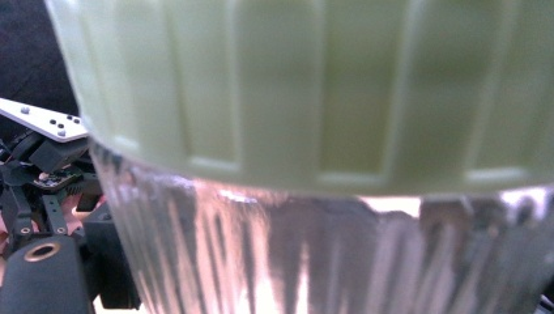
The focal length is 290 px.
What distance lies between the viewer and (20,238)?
0.21 m

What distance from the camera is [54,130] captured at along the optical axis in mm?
249

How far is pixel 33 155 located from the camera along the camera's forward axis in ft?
0.81

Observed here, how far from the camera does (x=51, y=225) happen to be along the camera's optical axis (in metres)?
0.23

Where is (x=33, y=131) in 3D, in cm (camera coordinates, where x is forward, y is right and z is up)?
(24.6, -21.2, 2.2)

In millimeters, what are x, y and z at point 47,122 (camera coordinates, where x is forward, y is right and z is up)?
(251, -204, 31)

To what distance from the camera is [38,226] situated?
0.24 meters

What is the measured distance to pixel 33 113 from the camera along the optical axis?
250 millimetres

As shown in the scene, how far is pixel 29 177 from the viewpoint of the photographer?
25.0 centimetres

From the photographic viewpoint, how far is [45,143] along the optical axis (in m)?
0.25

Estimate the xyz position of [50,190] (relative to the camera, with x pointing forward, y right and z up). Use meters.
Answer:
(0.252, -0.202, -0.030)

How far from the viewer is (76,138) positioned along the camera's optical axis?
0.853ft
